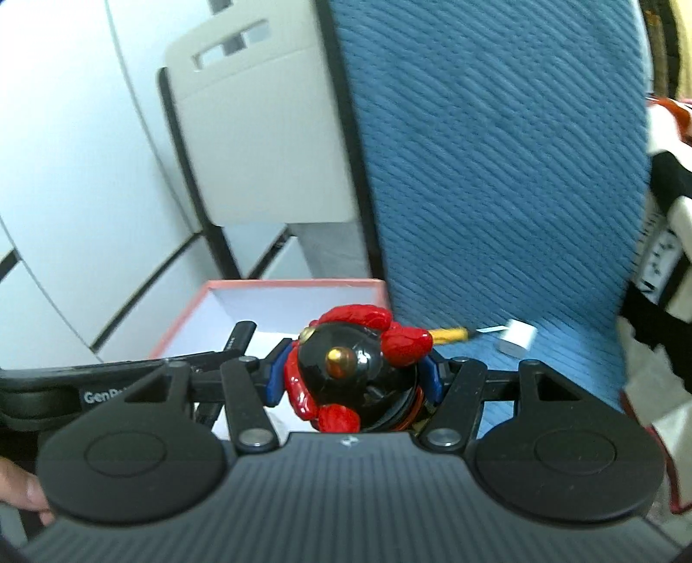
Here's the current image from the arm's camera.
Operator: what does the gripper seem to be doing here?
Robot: holding a shiny black and red round object
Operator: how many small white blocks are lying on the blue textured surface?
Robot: one
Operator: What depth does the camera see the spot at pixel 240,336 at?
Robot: It's 0.204m away.
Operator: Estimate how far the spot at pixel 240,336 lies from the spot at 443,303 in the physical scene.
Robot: About 0.304m.
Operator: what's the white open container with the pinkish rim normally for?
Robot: holding or storing things
